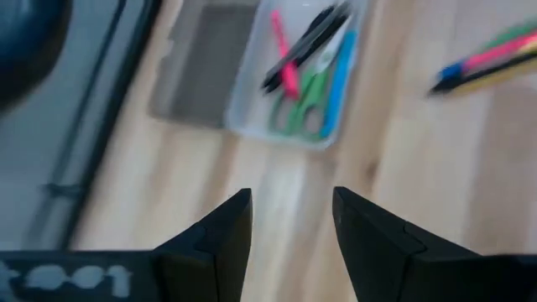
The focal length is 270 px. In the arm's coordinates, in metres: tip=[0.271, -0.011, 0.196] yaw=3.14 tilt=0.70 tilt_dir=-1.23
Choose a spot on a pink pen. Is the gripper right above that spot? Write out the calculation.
Pink pen: pixel (289, 71)
Where the gripper would land: (331, 225)
Error right in the picture ≈ -0.035 m
Error up in the picture ≈ 0.181 m
Picture right, in the arm's axes = (cos(yaw), sin(yaw)) = (cos(3.14), sin(3.14)) = (-1.000, 0.002)
Picture up, in the arm's axes = (-sin(yaw), cos(yaw)) = (-0.002, -1.000)
Move = error right · picture right + error up · picture up = -0.035 · (-1.000, 0.002) + 0.181 · (-0.002, -1.000) = (0.035, -0.181) m
Goal = tip + move = (0.271, -0.011) + (0.035, -0.181) = (0.306, -0.192) m
Distance to move = √(0.035² + (-0.181)²) = 0.184 m
Lined up (within 0.02 m)? 0.184 ≥ 0.02, so no
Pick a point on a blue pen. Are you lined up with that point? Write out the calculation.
Blue pen: pixel (340, 79)
Where the gripper would land: (331, 225)
Error right in the picture ≈ 0.023 m
Error up in the picture ≈ 0.162 m
Picture right, in the arm's axes = (cos(yaw), sin(yaw)) = (cos(3.14), sin(3.14)) = (-1.000, 0.002)
Picture up, in the arm's axes = (-sin(yaw), cos(yaw)) = (-0.002, -1.000)
Move = error right · picture right + error up · picture up = 0.023 · (-1.000, 0.002) + 0.162 · (-0.002, -1.000) = (-0.023, -0.162) m
Goal = tip + move = (0.271, -0.011) + (-0.023, -0.162) = (0.248, -0.173) m
Distance to move = √((-0.023)² + (-0.162)²) = 0.164 m
Lined up (within 0.02 m)? 0.164 ≥ 0.02, so no
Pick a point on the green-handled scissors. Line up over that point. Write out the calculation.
Green-handled scissors: pixel (314, 78)
Where the gripper would land: (331, 225)
Error right in the picture ≈ -0.007 m
Error up in the picture ≈ 0.173 m
Picture right, in the arm's axes = (cos(yaw), sin(yaw)) = (cos(3.14), sin(3.14)) = (-1.000, 0.002)
Picture up, in the arm's axes = (-sin(yaw), cos(yaw)) = (-0.002, -1.000)
Move = error right · picture right + error up · picture up = -0.007 · (-1.000, 0.002) + 0.173 · (-0.002, -1.000) = (0.007, -0.173) m
Goal = tip + move = (0.271, -0.011) + (0.007, -0.173) = (0.278, -0.184) m
Distance to move = √(0.007² + (-0.173)²) = 0.173 m
Already lined up (within 0.02 m)? 0.173 ≥ 0.02, so no
